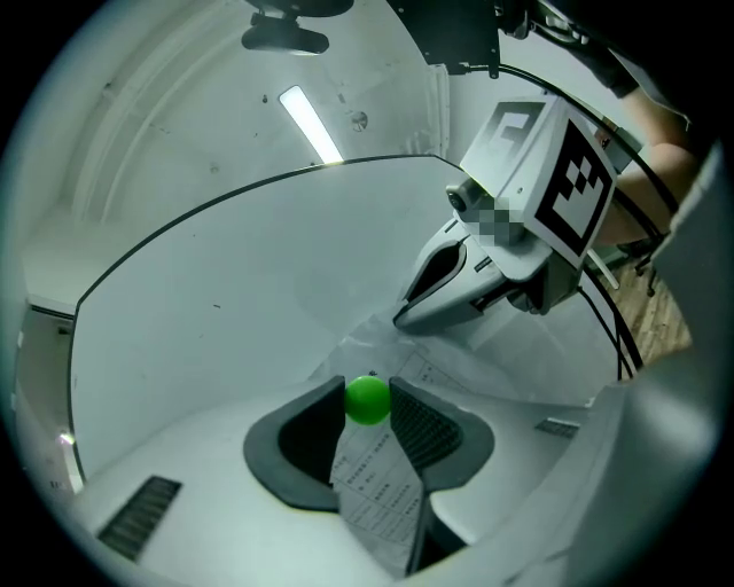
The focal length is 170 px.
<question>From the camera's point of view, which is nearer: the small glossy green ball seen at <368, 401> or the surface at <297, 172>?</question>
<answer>The small glossy green ball seen at <368, 401></answer>
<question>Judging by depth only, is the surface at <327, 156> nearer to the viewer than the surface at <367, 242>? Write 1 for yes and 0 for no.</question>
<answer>0</answer>
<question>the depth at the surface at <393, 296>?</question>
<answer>187 mm</answer>
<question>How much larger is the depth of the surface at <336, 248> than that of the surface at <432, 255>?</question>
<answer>65 mm</answer>
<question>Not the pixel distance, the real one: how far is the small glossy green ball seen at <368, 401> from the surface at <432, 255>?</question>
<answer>133 mm</answer>
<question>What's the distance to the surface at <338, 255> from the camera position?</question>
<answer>212 mm</answer>
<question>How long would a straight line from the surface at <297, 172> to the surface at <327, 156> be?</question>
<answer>1546 mm</answer>
